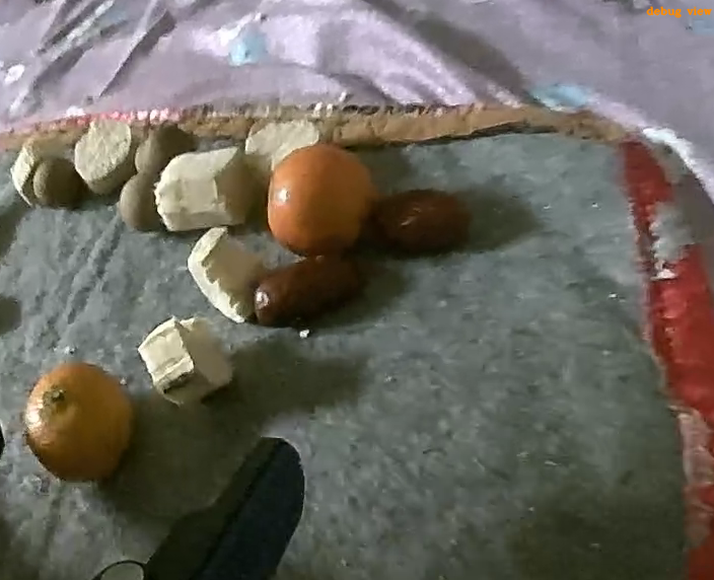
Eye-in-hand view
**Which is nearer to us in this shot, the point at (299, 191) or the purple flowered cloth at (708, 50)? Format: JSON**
{"result": "point at (299, 191)"}

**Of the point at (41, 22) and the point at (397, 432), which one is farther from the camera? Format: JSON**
{"result": "point at (41, 22)"}

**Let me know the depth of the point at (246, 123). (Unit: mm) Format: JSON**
{"result_mm": 254}

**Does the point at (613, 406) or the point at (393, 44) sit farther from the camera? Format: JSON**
{"result": "point at (393, 44)"}

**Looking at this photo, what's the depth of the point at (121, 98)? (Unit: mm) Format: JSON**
{"result_mm": 308}

